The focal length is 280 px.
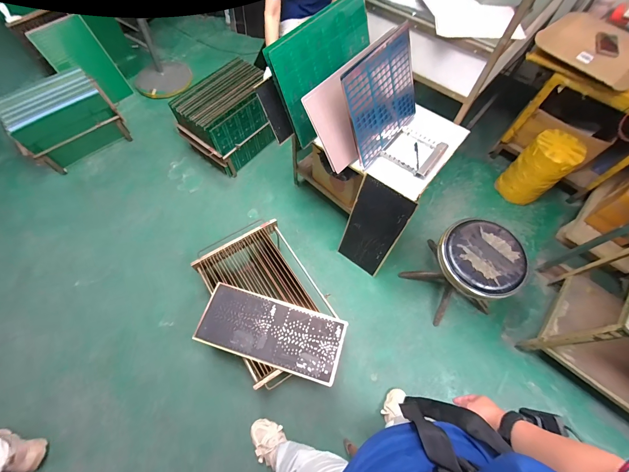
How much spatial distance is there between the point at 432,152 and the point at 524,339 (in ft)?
2.887

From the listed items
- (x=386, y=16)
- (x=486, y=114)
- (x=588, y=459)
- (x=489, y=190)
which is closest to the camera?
(x=588, y=459)

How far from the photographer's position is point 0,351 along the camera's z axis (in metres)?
1.176

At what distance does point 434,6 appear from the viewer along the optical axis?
983mm

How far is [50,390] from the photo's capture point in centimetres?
110.9

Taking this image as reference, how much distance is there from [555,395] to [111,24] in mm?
2999

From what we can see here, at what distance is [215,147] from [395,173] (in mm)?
903

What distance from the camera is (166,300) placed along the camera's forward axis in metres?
1.281

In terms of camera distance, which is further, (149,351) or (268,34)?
(268,34)

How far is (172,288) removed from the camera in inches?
51.19

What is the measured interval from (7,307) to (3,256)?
324mm

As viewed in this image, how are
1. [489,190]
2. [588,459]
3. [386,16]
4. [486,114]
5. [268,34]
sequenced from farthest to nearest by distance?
1. [486,114]
2. [489,190]
3. [268,34]
4. [386,16]
5. [588,459]

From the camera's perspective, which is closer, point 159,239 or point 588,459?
point 588,459

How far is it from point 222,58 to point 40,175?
4.547ft

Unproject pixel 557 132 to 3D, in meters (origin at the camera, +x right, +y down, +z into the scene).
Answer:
(1.131, -0.480, 1.307)

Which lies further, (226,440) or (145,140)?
(145,140)

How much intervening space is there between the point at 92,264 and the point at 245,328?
94.2 centimetres

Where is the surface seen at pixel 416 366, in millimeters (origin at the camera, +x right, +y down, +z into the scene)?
(435, 558, 1199)

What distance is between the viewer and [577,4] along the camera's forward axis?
1.324 metres

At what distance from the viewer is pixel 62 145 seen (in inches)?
59.82

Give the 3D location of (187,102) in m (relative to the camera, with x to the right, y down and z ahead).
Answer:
(-0.624, -0.657, 1.382)

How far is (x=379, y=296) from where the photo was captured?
1.309 metres

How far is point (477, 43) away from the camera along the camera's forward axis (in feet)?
3.003
